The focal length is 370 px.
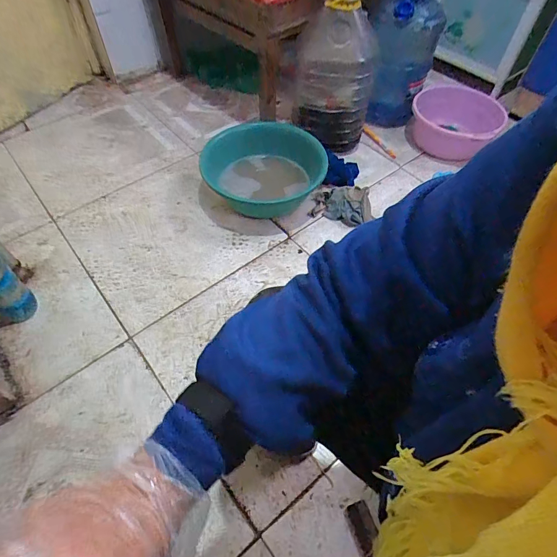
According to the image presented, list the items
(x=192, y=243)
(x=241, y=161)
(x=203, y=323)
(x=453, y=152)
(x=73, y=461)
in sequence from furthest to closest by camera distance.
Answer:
(x=453, y=152) → (x=241, y=161) → (x=192, y=243) → (x=203, y=323) → (x=73, y=461)

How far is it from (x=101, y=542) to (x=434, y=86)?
1521 millimetres

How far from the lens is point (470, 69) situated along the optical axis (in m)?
1.456

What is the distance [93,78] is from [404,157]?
1181 mm

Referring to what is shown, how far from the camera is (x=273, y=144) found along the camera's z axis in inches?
44.87

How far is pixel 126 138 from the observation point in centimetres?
129.1

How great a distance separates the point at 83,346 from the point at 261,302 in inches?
27.43

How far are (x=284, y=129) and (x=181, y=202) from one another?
1.265 ft

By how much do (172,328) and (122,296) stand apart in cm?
16.8

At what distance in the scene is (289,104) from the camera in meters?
1.393

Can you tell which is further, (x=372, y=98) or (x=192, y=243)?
(x=372, y=98)

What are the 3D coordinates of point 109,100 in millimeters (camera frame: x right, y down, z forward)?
(-650, -683, 1422)

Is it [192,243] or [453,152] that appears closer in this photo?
[192,243]

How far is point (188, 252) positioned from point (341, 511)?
0.691m

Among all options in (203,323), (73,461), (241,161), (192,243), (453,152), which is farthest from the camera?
(453,152)

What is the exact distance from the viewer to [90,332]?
87.8 centimetres

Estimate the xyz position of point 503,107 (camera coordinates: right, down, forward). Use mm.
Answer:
(833, -631, 1371)

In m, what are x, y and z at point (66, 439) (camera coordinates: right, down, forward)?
(-0.424, 0.321, 0.740)

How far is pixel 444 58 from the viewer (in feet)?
4.627

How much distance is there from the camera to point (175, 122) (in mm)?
1327

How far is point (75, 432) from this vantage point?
747 millimetres

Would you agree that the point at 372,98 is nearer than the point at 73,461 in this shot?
No

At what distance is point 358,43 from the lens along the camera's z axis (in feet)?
3.244
